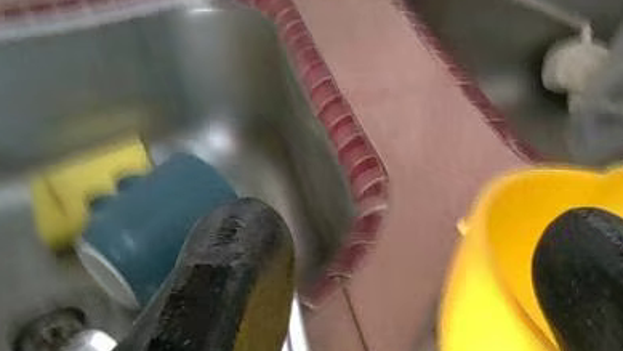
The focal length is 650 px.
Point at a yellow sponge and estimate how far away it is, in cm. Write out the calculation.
Position in the image: (85, 180)
Opposite edges: (36, 228), (124, 139)
Span in the image = sqrt((124 - 36)**2 + (228 - 139)**2) = 125 px
Real span ~ 9.8 cm
Distance from the camera = focal length * real span / span in the image = 650 * 9.8 / 125 = 51.0 cm
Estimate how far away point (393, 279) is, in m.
0.258
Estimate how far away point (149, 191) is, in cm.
43.7
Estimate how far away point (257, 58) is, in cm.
47.9
